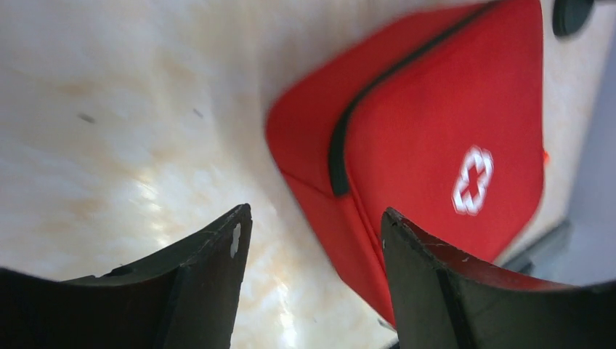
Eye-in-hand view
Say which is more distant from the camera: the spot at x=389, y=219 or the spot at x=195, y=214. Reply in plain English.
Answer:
The spot at x=195, y=214, it's more distant.
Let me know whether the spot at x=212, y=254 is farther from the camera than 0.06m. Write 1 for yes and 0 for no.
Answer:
1
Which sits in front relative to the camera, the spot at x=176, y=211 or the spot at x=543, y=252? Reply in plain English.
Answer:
The spot at x=176, y=211 is nearer the lens.
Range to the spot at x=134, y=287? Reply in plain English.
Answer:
Depth: 0.055m.
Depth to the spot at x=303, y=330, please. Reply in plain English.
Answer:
About 0.343m.
